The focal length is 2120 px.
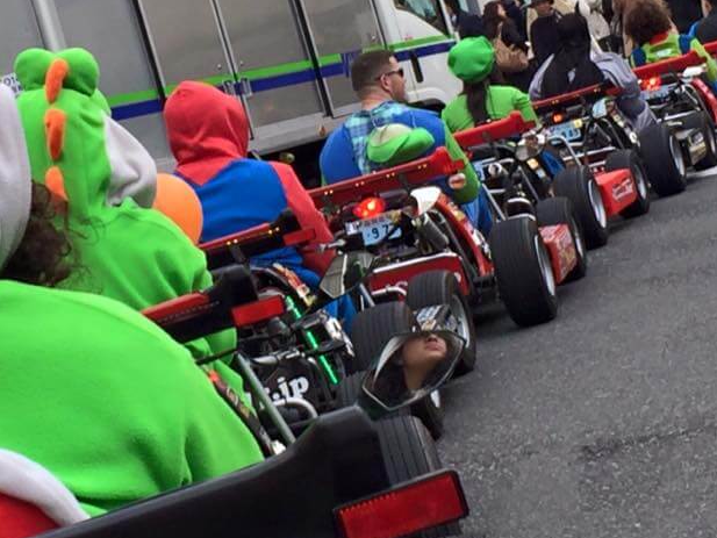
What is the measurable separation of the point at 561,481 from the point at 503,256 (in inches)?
121

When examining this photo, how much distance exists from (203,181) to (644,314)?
2.11 m

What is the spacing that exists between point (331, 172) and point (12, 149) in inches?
289

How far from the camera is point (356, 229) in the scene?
869 cm

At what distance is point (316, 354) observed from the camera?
6.61 m

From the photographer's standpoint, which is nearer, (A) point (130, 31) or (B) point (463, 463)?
(B) point (463, 463)

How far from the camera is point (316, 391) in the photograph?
21.7 ft

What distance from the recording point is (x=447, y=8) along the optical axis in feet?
59.7

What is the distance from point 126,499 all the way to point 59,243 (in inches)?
17.3

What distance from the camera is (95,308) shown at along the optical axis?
241cm

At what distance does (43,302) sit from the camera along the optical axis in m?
2.40

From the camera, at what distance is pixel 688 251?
32.7 ft

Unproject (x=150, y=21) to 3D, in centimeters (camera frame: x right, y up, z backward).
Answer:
(-127, 151, -1289)

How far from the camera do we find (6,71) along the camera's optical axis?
12269 mm

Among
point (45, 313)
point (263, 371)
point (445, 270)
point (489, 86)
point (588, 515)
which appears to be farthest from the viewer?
point (489, 86)

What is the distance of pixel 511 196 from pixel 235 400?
689 cm

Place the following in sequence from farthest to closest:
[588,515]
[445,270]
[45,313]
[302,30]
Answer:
[302,30]
[445,270]
[588,515]
[45,313]

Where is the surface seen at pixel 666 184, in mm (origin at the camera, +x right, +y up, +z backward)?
(1841, 507, -12618)

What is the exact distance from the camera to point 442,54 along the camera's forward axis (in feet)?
56.5

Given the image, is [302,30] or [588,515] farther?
[302,30]

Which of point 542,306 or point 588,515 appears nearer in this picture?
point 588,515

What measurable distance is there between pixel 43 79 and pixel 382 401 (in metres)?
3.47

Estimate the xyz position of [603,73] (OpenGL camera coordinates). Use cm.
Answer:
(149, 118, -1279)
